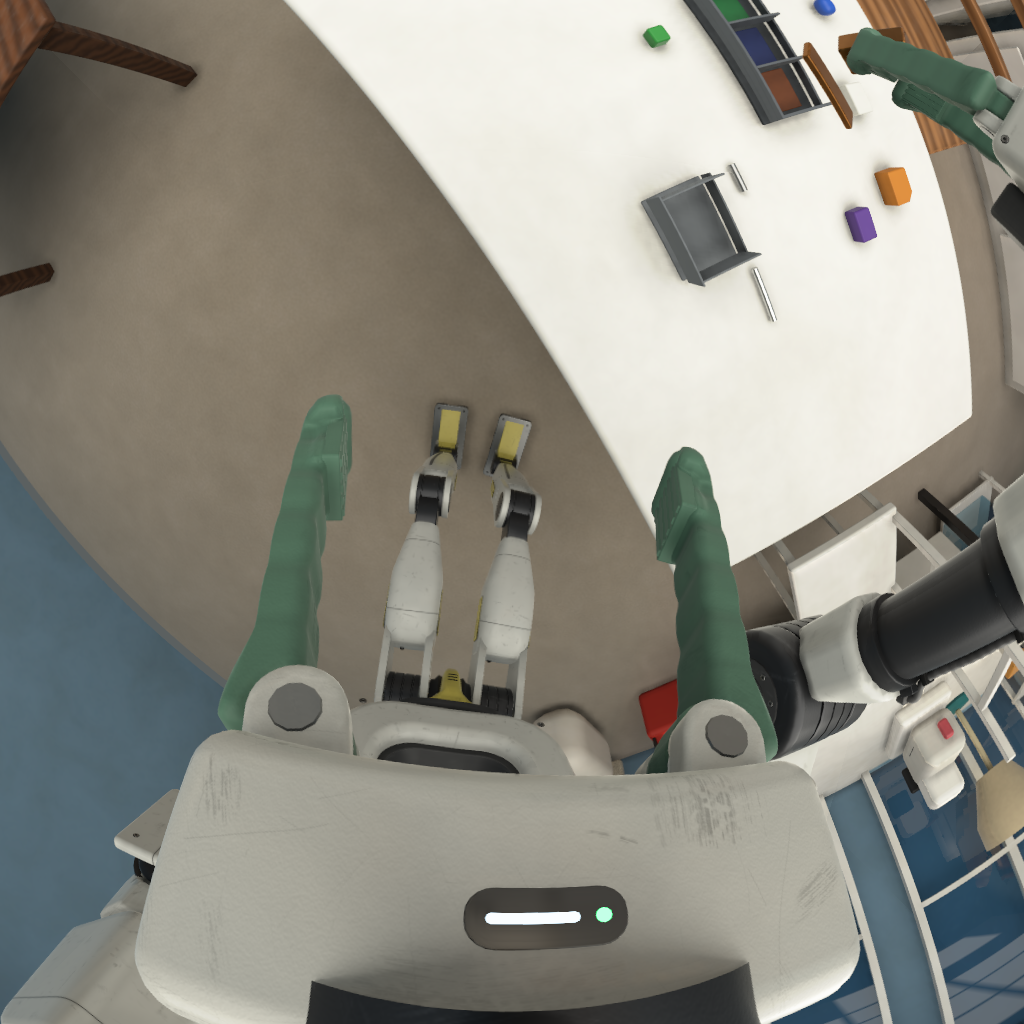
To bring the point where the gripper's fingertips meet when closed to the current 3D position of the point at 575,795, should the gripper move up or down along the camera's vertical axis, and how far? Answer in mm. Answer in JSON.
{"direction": "down", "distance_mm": 59}

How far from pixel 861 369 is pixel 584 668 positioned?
1.853m

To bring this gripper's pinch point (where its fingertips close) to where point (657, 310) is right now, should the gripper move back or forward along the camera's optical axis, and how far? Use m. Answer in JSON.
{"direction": "forward", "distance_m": 0.429}

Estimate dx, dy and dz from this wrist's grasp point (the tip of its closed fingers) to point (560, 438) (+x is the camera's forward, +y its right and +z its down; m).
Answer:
(1.336, 0.161, -0.221)

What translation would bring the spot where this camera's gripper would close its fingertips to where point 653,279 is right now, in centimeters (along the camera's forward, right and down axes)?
(40.4, 20.2, -30.8)

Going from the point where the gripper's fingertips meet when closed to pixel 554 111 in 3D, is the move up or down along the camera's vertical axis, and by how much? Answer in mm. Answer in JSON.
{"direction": "up", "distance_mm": 507}

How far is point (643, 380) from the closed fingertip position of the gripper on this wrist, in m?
0.556

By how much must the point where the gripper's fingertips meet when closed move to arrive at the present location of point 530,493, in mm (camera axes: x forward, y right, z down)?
(930, 45, -22)

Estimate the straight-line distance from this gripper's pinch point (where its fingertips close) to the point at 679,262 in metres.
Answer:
0.530

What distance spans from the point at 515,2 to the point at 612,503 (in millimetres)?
1503

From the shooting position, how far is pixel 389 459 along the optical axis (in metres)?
1.537

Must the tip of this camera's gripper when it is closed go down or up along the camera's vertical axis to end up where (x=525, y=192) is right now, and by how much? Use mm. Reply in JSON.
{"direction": "up", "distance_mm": 403}

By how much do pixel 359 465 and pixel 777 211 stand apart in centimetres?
141.9

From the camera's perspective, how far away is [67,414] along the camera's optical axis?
52.60 inches

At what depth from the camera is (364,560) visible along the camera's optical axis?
1.769m

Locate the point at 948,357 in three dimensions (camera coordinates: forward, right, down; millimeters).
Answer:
(607, 892, -316)

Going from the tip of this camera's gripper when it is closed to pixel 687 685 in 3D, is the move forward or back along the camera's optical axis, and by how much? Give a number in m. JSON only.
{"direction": "back", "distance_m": 0.074}

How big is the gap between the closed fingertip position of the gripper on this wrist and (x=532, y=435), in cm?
135.0

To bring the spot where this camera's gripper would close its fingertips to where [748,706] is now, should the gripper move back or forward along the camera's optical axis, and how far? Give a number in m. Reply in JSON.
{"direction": "back", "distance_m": 0.094}

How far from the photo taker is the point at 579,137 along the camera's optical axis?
0.470 metres
